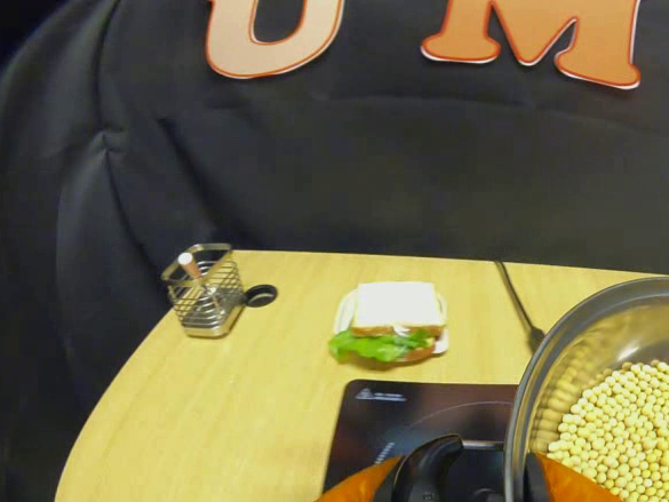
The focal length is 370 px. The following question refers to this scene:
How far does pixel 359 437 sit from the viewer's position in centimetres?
25.2

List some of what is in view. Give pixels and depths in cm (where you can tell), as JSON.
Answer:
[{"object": "wire holder", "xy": [205, 276]}, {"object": "plate", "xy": [441, 341], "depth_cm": 39.1}, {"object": "black induction cooktop", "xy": [413, 412], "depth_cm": 26.6}, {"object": "wooden table", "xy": [206, 431], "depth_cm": 32.1}]

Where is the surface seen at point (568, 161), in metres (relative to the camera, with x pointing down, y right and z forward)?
(-0.184, 0.369, 0.500)

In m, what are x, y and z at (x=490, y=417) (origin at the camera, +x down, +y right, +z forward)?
(0.151, 0.117, 0.243)

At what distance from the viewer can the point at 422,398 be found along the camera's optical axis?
27.7 cm

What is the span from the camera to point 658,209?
0.484 m

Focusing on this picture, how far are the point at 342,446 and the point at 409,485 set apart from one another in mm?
174

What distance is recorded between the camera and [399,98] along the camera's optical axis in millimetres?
530

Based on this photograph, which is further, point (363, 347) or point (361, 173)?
point (361, 173)

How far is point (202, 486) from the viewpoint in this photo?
0.258 metres

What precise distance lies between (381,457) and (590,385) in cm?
16.3

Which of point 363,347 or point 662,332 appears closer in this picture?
point 662,332

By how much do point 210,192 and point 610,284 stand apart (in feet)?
2.583

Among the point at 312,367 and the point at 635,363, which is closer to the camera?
the point at 635,363

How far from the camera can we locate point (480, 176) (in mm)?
560

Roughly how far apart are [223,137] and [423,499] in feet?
2.328

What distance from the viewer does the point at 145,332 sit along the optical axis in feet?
2.459

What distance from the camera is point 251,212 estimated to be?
0.734 m
